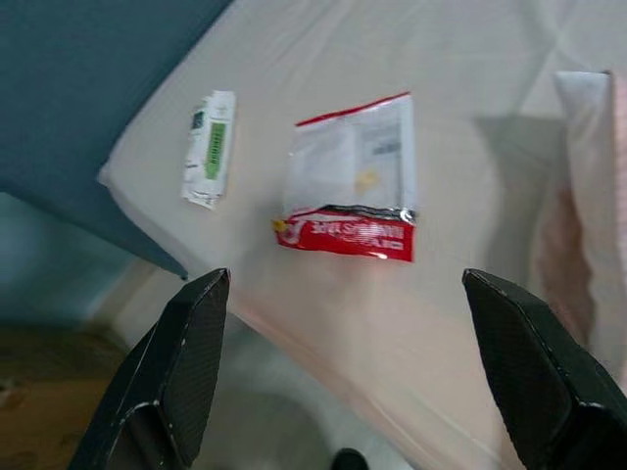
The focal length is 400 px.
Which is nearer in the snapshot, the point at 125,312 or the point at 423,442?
the point at 423,442

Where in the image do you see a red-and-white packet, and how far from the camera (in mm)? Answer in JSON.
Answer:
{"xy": [355, 179], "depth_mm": 388}

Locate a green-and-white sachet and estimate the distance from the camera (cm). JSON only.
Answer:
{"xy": [211, 148], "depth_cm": 44.5}

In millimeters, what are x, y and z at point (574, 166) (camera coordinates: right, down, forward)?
(178, -42, 268)

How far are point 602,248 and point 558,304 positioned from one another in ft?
0.186

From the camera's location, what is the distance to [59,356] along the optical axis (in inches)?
29.76

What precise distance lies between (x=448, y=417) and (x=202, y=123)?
38.7cm

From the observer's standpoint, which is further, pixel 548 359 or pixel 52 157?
pixel 52 157

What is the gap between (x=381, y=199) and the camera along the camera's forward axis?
14.53 inches

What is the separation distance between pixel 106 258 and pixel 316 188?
602 millimetres

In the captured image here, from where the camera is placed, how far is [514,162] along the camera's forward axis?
35.9cm

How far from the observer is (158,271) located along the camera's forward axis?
873 millimetres

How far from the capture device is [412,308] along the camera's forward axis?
1.043ft

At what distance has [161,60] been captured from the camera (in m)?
0.504

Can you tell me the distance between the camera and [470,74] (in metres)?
0.422

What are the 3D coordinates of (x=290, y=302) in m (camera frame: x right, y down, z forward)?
(-0.020, 0.065, 0.351)

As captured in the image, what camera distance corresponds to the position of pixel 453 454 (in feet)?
0.879

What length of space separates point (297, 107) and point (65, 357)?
67.5 cm

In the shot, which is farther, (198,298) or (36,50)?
(36,50)
